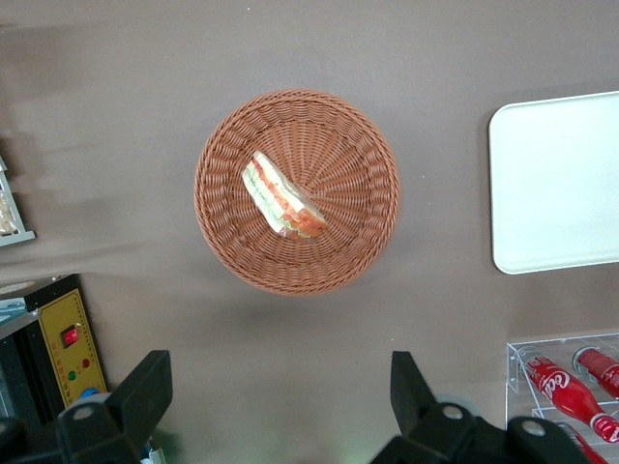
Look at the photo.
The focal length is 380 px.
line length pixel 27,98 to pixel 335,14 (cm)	47.5
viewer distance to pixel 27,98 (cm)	56.0
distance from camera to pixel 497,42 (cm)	54.7
